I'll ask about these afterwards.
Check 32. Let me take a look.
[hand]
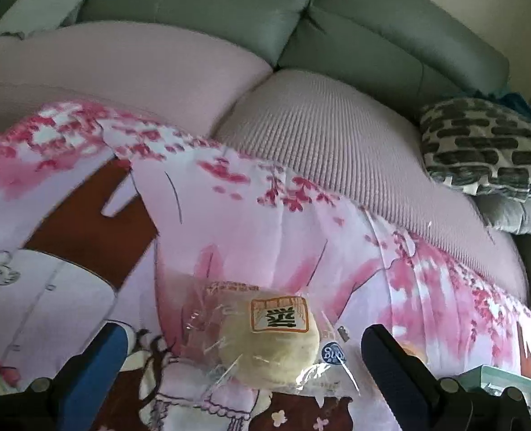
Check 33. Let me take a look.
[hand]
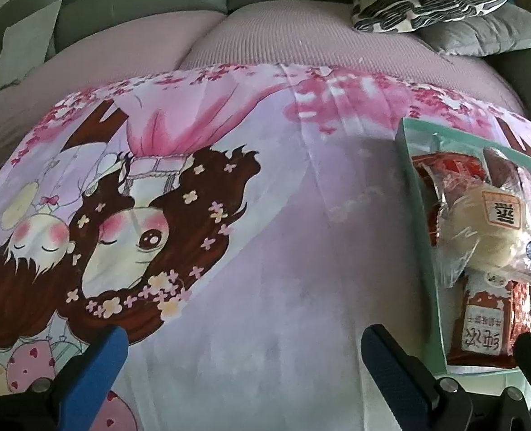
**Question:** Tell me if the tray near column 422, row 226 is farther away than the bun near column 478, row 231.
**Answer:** yes

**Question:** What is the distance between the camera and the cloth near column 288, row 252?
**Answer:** 198 mm

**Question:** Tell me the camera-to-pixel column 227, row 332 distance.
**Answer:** 167 mm

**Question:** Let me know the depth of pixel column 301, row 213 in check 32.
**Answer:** 258 mm

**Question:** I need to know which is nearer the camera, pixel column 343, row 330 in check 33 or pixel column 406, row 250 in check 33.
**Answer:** pixel column 343, row 330 in check 33

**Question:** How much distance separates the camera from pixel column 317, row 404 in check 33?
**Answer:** 137 mm

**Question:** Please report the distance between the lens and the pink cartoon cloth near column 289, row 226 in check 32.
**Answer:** 242 mm

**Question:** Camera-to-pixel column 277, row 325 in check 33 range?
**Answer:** 169 mm

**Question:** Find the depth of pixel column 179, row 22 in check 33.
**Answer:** 644 mm

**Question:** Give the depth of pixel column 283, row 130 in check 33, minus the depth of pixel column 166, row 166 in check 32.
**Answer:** 40 mm

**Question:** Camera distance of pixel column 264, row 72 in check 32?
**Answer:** 679 mm

